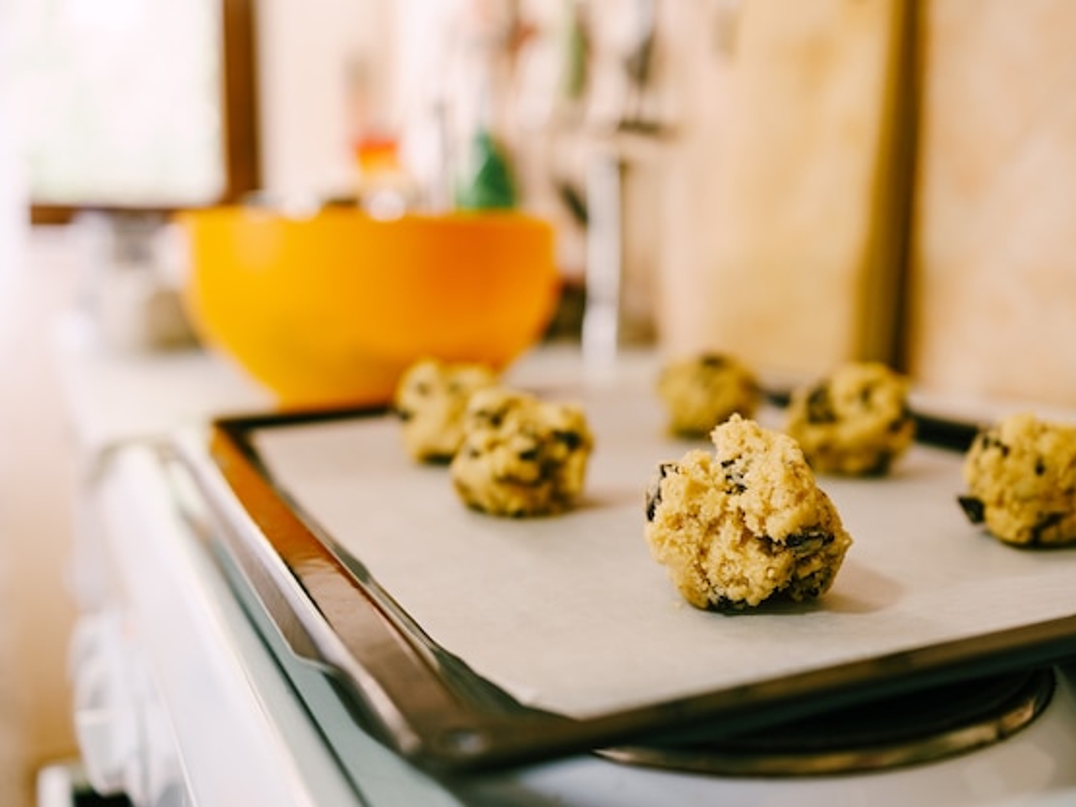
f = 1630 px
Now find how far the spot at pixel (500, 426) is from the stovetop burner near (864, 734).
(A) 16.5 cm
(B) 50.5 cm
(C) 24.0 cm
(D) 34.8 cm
C

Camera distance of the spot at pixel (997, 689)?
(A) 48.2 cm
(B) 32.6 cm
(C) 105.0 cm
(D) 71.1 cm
A

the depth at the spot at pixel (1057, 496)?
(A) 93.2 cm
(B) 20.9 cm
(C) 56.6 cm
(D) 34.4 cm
C

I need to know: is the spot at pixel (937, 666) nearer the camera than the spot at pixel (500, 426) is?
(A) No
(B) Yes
B

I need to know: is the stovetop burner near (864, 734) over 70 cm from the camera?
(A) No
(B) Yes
A

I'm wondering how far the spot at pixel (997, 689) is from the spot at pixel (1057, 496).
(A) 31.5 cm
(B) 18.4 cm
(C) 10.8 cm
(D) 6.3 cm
C

